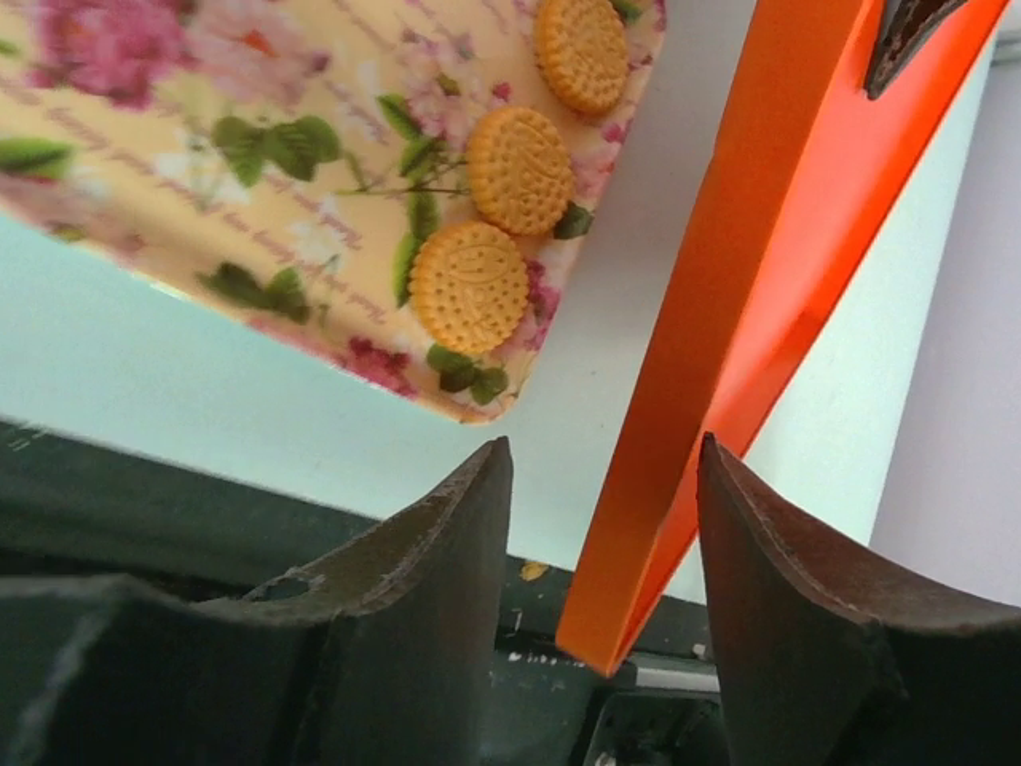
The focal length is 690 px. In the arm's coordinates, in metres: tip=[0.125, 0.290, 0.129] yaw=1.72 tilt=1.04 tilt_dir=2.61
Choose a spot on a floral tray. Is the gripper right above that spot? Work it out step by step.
Floral tray: pixel (219, 136)
Spot straight below the gripper: (342, 396)
Gap right in the image ≈ -0.035 m
Gap up in the image ≈ 0.078 m
Image right, in the arm's axes = (cos(yaw), sin(yaw)) = (cos(1.72), sin(1.72)) = (-0.149, 0.989)
Image up, in the arm's axes = (-sin(yaw), cos(yaw)) = (-0.989, -0.149)
Move = gap right × image right + gap up × image up = -0.035 × (-0.149, 0.989) + 0.078 × (-0.989, -0.149) = (-0.072, -0.046) m
New position = tip + move = (0.125, 0.290) + (-0.072, -0.046) = (0.053, 0.244) m
Length of the move = √((-0.072)² + (-0.046)²) = 0.085 m
Lined up (within 0.02 m)? 0.085 ≥ 0.02, so no
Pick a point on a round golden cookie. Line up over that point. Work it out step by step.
Round golden cookie: pixel (519, 168)
Spot straight below the gripper: (342, 396)
Gap right in the image ≈ 0.066 m
Gap up in the image ≈ 0.080 m
Image right, in the arm's axes = (cos(yaw), sin(yaw)) = (cos(1.72), sin(1.72)) = (-0.149, 0.989)
Image up, in the arm's axes = (-sin(yaw), cos(yaw)) = (-0.989, -0.149)
Move = gap right × image right + gap up × image up = 0.066 × (-0.149, 0.989) + 0.080 × (-0.989, -0.149) = (-0.089, 0.053) m
New position = tip + move = (0.125, 0.290) + (-0.089, 0.053) = (0.036, 0.343) m
Length of the move = √((-0.089)² + 0.053²) = 0.104 m
Lined up before moving (within 0.02 m)? 0.104 ≥ 0.02, so no
